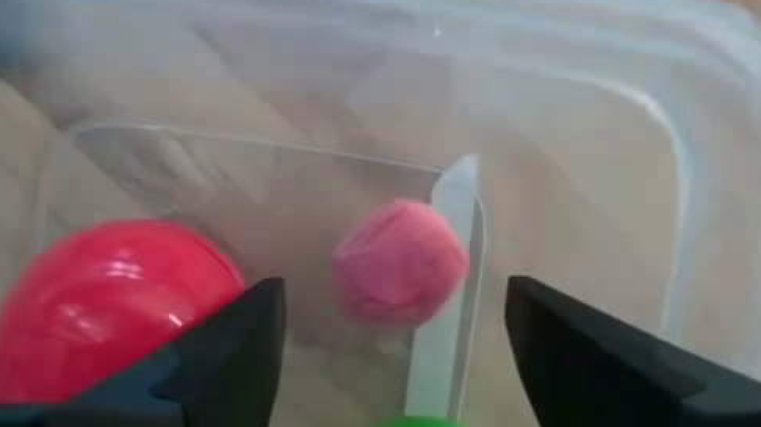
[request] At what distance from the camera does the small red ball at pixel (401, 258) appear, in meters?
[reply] 0.117 meters.
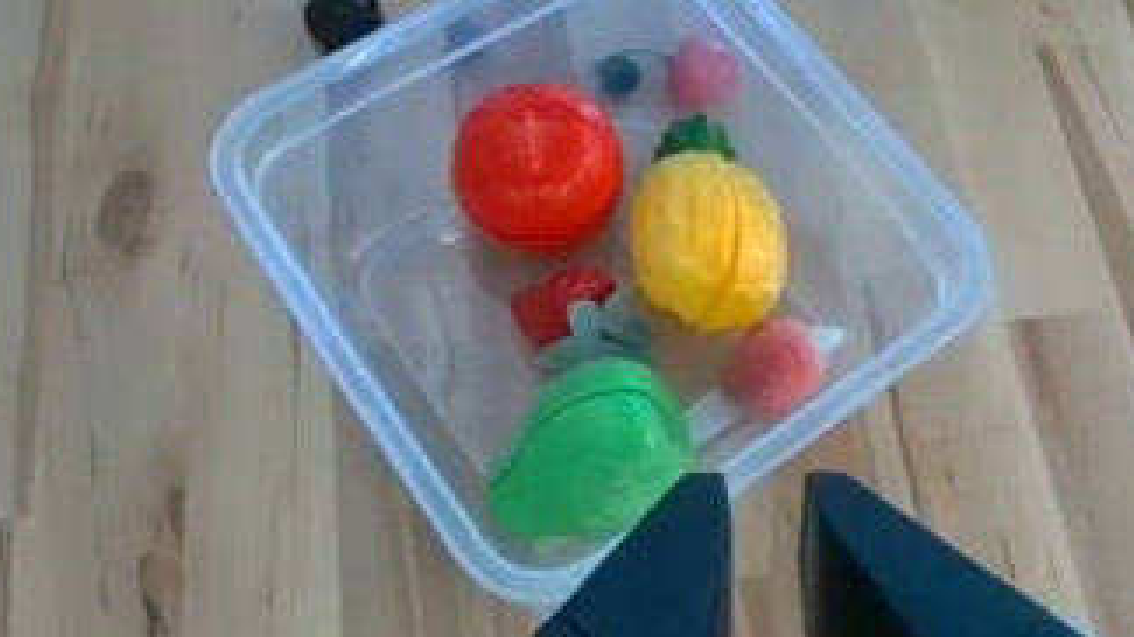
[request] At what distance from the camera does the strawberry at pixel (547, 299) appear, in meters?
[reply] 0.357 meters.
